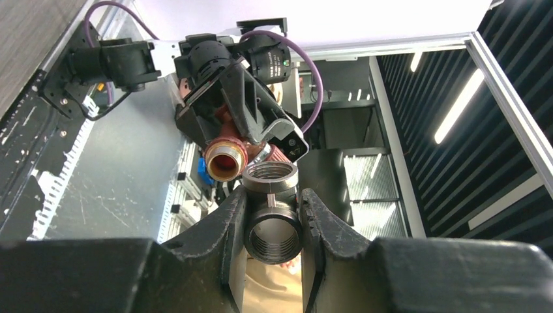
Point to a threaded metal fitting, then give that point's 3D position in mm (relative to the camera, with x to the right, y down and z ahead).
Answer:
(271, 225), at (-2, 28, 118)

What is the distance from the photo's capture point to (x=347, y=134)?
4883 mm

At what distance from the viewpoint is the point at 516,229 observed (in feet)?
7.166

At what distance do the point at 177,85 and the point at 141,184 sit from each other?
399 millimetres

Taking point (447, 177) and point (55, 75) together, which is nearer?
point (55, 75)

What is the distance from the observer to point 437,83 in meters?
3.318

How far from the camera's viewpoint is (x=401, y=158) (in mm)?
4210

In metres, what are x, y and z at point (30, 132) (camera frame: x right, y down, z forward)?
(-0.371, -0.040, 0.420)

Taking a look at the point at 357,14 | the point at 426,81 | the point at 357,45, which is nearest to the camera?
the point at 357,14

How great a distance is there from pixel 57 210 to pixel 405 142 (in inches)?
174.17

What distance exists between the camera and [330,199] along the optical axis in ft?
13.539

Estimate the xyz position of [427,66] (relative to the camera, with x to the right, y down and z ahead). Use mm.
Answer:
(1917, -1168, 3541)

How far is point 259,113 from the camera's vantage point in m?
0.256

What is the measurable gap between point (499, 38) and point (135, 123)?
2.746 metres

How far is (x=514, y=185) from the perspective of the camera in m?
2.172

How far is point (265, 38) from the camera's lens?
34.6 cm

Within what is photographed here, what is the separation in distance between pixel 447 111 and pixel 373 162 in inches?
54.17

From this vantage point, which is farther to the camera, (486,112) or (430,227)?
(430,227)
